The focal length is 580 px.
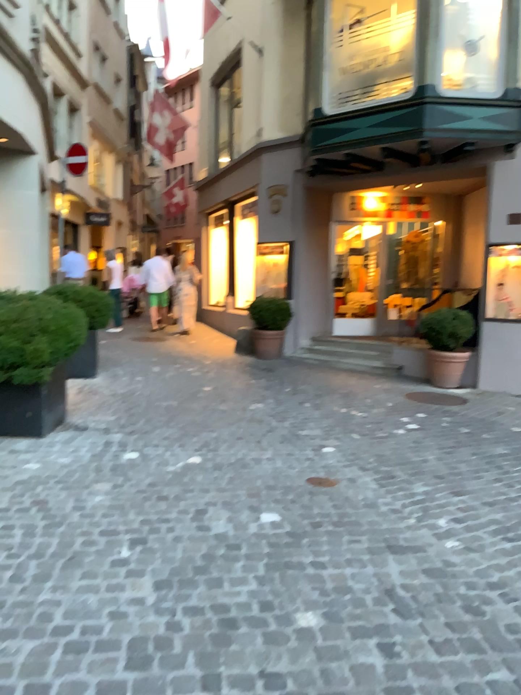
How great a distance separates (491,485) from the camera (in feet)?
12.8

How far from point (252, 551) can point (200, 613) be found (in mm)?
577

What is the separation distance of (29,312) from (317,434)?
2543 mm

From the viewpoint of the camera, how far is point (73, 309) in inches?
186

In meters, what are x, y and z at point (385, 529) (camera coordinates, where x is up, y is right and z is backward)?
(-1.02, 0.68, -3.12)

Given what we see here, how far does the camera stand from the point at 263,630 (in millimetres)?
2176

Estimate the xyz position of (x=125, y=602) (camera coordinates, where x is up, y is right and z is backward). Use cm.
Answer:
(-105, -54, -231)

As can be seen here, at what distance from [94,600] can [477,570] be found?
5.61ft

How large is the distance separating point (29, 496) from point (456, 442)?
11.1 ft

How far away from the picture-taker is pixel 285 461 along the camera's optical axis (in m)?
4.20

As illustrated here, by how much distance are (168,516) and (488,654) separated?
1.71m

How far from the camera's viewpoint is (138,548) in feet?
9.09

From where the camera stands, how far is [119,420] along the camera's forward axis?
196 inches

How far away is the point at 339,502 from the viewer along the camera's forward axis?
3.48m

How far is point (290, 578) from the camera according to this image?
256 cm

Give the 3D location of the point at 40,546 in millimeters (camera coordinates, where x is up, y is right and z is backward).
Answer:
(-976, -1038, -2752)

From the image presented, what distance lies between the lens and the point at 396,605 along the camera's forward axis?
2.38 m

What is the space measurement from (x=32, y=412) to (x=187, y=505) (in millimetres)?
1902
